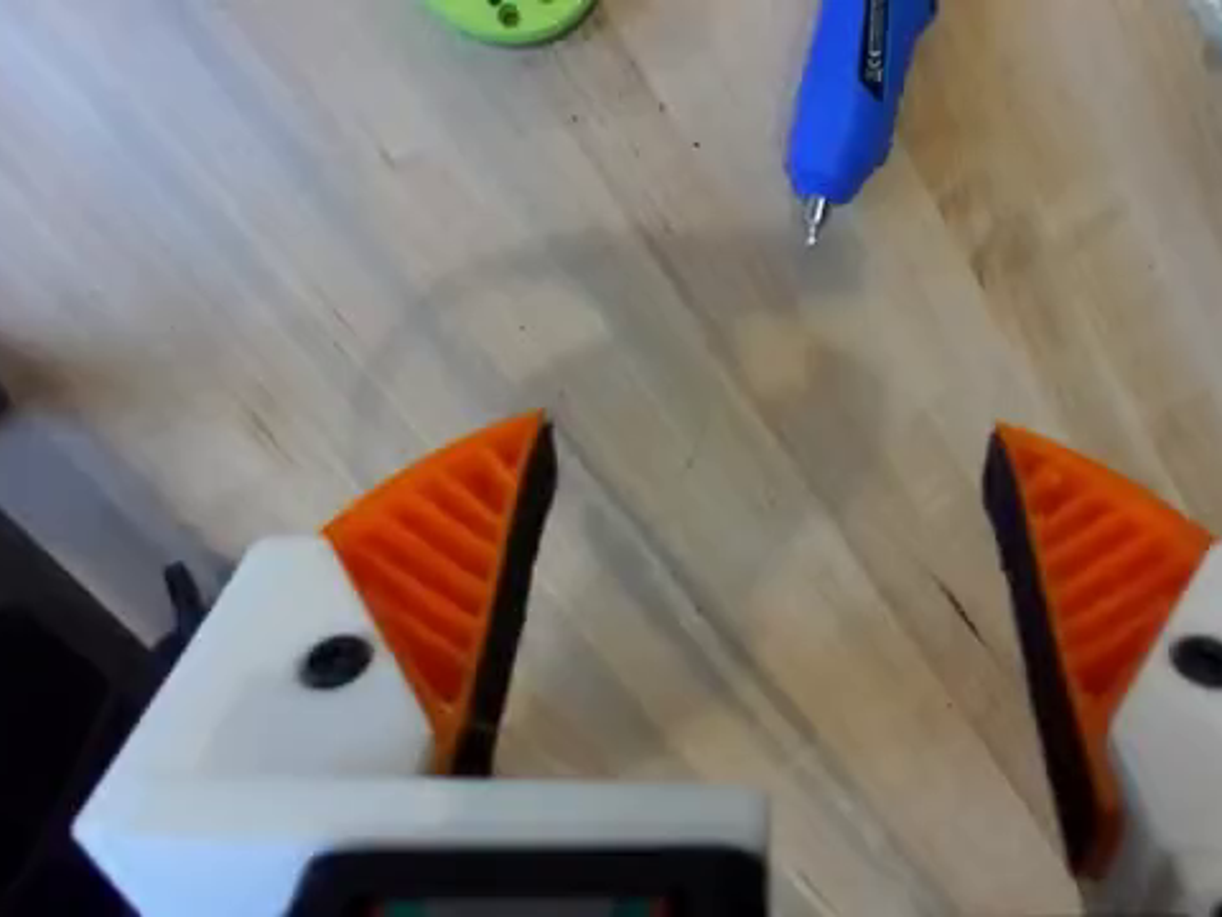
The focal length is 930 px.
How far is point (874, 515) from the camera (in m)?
0.518
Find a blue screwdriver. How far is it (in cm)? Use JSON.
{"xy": [833, 138], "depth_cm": 42.0}
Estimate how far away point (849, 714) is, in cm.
54.8
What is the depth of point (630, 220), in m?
0.451
